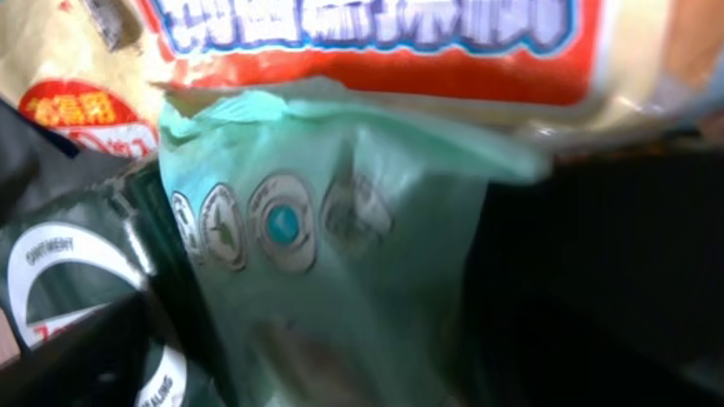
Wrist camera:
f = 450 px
The distance from the fingertips to the packet at (327,186) is 4.3 centimetres.
